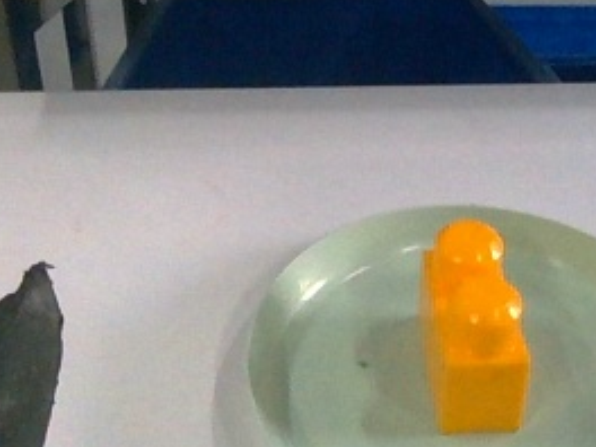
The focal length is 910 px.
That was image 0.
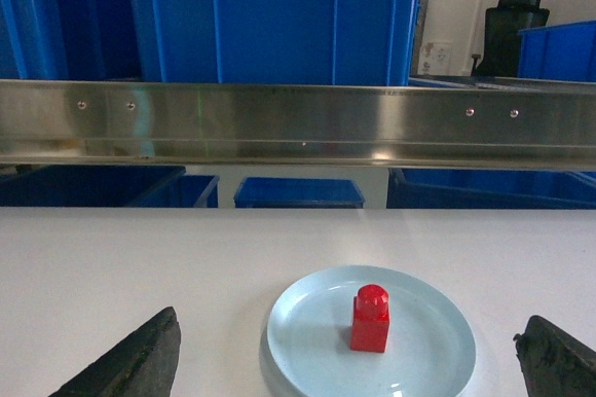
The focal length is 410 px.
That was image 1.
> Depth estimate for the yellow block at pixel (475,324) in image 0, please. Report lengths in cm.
About 31.0 centimeters.
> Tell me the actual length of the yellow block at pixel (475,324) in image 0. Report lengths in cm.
Roughly 7.7 centimeters at its longest.
